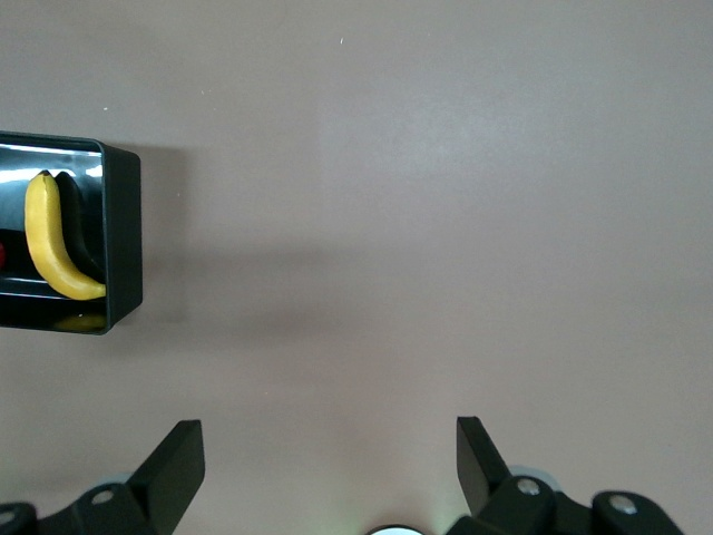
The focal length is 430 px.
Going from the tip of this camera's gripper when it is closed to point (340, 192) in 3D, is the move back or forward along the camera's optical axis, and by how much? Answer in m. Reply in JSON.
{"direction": "forward", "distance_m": 0.433}

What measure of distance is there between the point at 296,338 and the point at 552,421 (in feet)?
1.337

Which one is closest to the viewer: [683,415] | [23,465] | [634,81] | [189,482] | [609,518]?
[609,518]

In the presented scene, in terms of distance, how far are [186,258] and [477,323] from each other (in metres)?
0.432

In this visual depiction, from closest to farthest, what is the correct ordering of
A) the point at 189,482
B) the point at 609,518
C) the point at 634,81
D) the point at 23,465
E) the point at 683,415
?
the point at 609,518
the point at 189,482
the point at 634,81
the point at 683,415
the point at 23,465

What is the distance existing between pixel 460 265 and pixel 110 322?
18.50 inches

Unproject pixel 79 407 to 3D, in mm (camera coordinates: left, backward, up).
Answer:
(441, -673, -218)

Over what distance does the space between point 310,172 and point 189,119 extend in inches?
7.01

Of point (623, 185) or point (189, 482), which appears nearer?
point (189, 482)

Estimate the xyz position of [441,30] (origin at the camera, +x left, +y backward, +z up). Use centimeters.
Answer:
(-10.7, -55.4, 30.9)

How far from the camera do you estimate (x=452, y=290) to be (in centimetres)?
61.9

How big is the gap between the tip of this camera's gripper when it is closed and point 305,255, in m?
0.463

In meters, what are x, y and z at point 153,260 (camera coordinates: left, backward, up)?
(0.299, -0.623, 0.013)

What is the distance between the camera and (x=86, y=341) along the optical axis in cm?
65.1

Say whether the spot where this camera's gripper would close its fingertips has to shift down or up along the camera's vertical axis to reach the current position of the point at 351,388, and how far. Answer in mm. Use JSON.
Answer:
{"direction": "down", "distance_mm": 121}

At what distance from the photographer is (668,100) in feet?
1.840

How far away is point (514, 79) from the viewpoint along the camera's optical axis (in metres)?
0.562

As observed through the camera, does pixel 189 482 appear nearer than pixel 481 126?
Yes

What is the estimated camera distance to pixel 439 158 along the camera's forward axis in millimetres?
585

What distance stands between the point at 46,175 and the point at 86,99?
0.382 feet

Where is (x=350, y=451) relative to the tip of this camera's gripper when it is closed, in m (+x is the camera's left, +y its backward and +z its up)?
(0.003, -0.509, -0.226)

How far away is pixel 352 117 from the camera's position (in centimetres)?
57.8

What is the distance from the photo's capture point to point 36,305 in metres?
0.611

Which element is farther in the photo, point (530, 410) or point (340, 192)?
point (530, 410)

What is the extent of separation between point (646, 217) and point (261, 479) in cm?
69.6

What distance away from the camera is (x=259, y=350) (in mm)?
645

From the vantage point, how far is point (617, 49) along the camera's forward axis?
55.1cm
